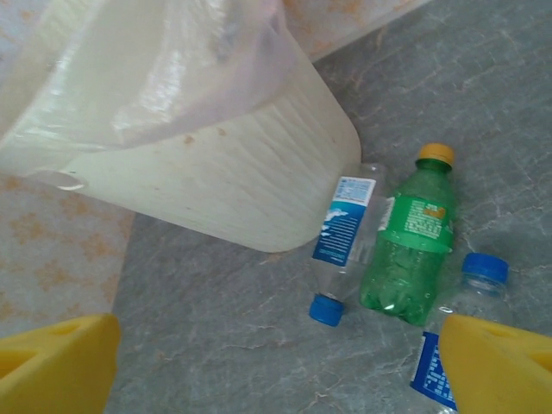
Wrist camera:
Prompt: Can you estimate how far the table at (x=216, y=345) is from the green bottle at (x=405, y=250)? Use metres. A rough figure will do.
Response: 0.28 m

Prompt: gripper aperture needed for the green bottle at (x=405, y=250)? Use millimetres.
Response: 58 mm

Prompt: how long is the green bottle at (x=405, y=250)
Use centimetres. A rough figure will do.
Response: 16 cm

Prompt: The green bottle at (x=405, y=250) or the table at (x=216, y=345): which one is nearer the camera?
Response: The green bottle

